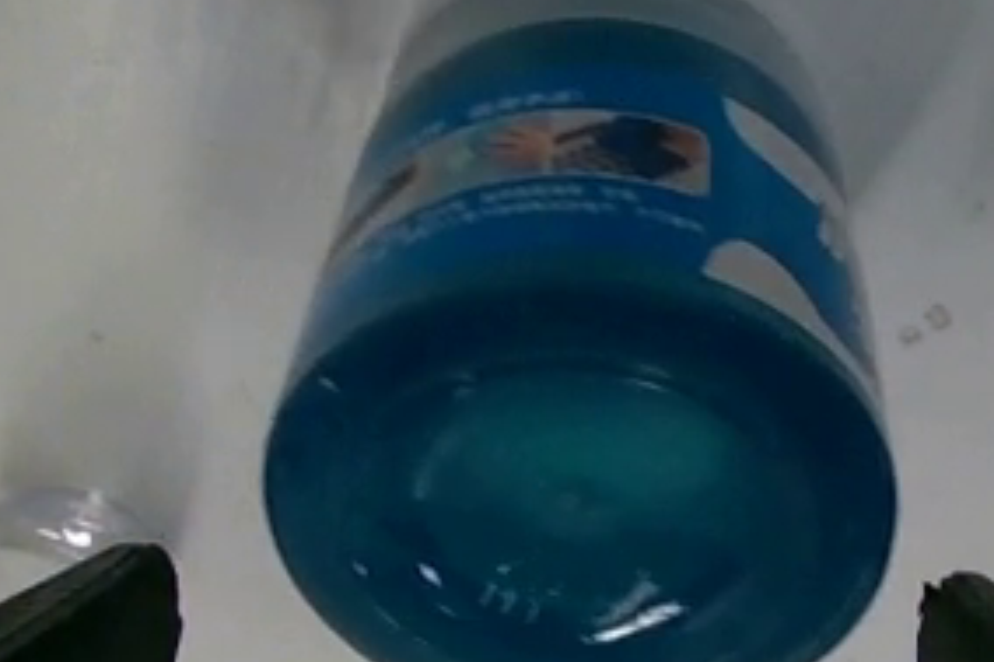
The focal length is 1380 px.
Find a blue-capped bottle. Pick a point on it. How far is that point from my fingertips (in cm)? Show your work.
Where the fingertips would meet: at (539, 587), depth ≈ 14.9 cm
Blue-capped bottle: at (582, 488), depth ≈ 13.3 cm
Forward = object depth - fingertip depth = 13.3 - 14.9 = -1.6 cm
Right of the fingertips ≈ 0.5 cm
Down from the fingertips ≈ -1.1 cm
Total distance = √(forward² + right² + down²) = √((-1.6)² + 0.5² + (-1.1)²) = 2.0 cm
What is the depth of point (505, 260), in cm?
12.6
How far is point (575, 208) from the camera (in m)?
0.129
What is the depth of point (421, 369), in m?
0.127
